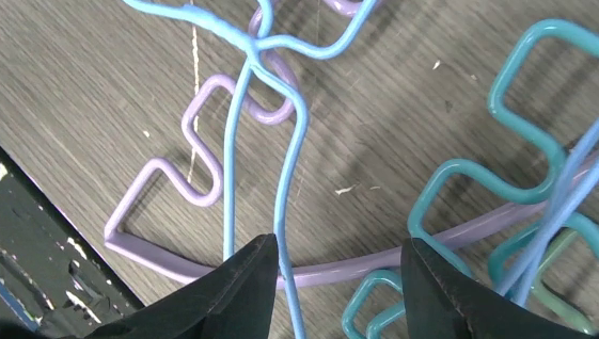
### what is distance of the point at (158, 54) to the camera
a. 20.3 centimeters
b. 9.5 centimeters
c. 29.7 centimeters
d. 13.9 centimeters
a.

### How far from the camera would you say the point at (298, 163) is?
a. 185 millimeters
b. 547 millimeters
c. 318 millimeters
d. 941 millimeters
a.

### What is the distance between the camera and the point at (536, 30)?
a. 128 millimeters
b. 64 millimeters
a.

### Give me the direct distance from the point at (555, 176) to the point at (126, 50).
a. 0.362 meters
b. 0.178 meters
b.

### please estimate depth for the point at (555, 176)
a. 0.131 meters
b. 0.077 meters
a.

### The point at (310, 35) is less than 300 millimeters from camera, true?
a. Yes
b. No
a.

